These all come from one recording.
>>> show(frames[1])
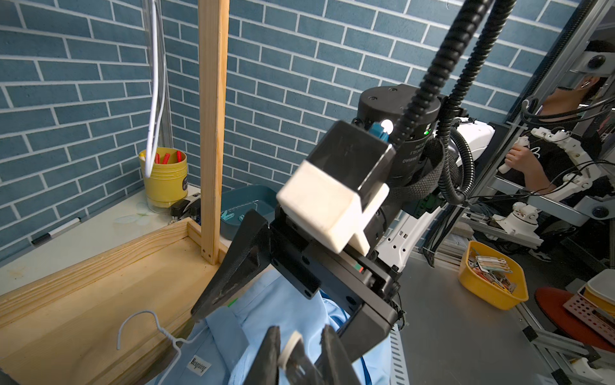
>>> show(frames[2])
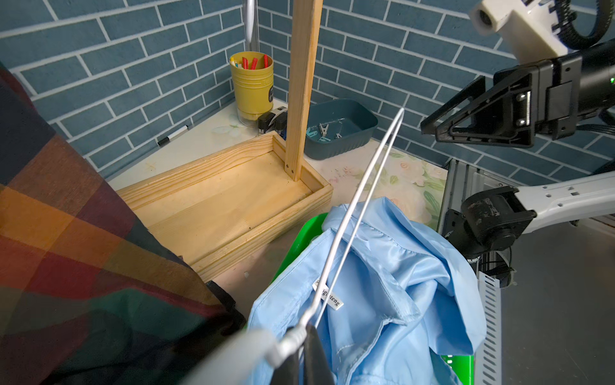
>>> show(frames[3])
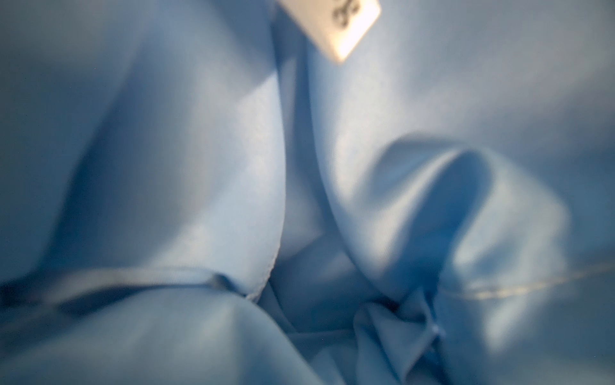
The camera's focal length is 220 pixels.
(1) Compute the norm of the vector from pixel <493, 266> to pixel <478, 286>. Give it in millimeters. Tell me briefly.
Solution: The estimated distance from pixel <478, 286> to pixel <493, 266> is 7 mm.
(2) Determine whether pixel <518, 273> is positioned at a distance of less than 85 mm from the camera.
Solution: Yes.
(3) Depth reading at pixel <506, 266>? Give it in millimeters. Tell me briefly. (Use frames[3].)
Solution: Measured from the camera, pixel <506, 266> is 59 mm away.
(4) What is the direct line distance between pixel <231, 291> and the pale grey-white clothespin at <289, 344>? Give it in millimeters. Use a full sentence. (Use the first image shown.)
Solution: As the crow flies, pixel <231, 291> to the pale grey-white clothespin at <289, 344> is 93 mm.
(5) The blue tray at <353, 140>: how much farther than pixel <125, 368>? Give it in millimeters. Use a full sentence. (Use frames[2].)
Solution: The additional distance from the camera to the blue tray at <353, 140>, beyond pixel <125, 368>, is 400 mm.
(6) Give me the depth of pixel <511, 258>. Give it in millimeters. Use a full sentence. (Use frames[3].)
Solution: Seen from the camera, pixel <511, 258> lies at a depth of 59 mm.
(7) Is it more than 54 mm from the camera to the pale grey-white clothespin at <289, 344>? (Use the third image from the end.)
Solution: Yes.
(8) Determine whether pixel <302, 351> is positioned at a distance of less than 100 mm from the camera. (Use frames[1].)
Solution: Yes.
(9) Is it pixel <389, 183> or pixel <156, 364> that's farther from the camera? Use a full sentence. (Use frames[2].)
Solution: Between pixel <389, 183> and pixel <156, 364>, the greater distance from the camera belongs to pixel <389, 183>.
